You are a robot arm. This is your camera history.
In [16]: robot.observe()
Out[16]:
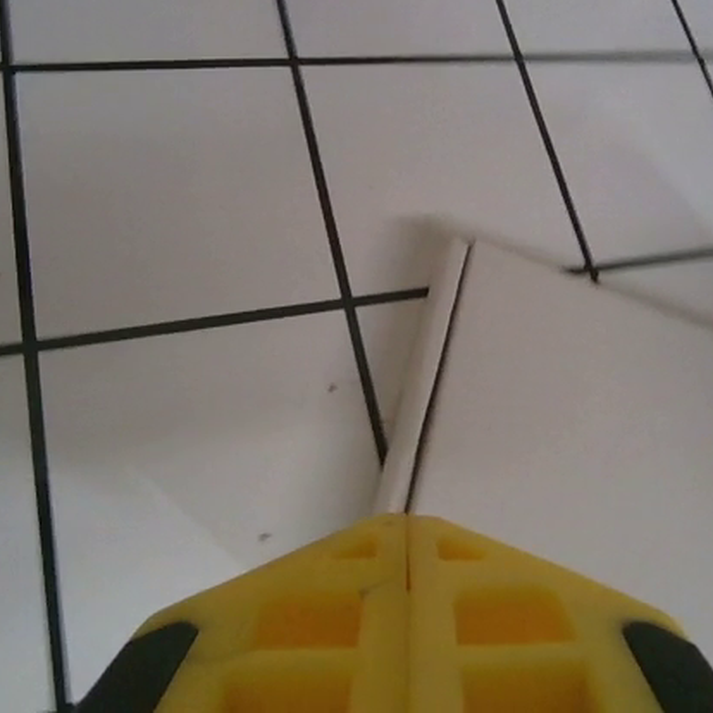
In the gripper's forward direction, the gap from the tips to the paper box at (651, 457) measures 13.1 centimetres.
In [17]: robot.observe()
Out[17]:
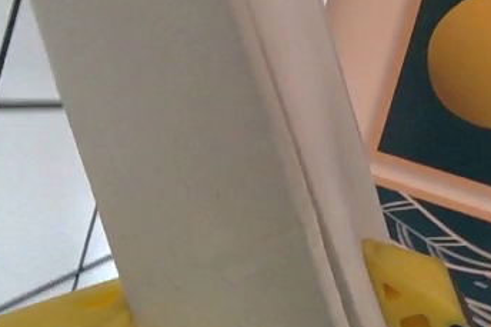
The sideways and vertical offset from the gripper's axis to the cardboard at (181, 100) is 2.0 centimetres to the left and 3.7 centimetres up.
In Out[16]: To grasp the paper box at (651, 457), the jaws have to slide right.
